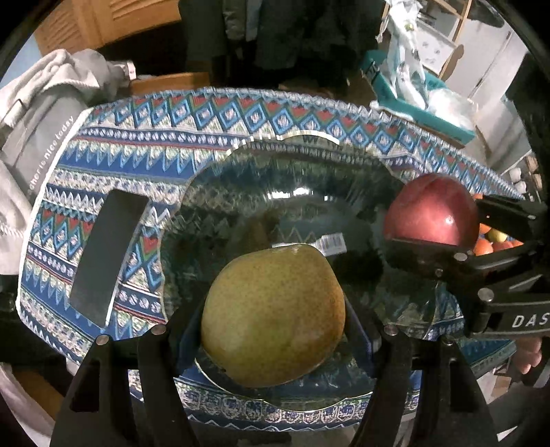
How far is point x=213, y=120 from me, looking through this camera? No need to be exact.
24 centimeters
in the picture how much farther away point x=162, y=185 is than point x=251, y=265
No need to be exact.
13 centimeters
What's the range from the camera to point x=132, y=116? No need to be exact.
23 centimeters
Depth to point x=345, y=356, please. No need to be exact.
17 centimeters
Determine whether point x=372, y=91 is located at a distance greater than 60 centimeters from the camera. Return a boolean.
false
i need the depth for point x=328, y=167
No need to be exact.
21 centimeters
How long would a straight line from point x=162, y=185 to point x=213, y=120 be? No need to be exact.
11 centimeters
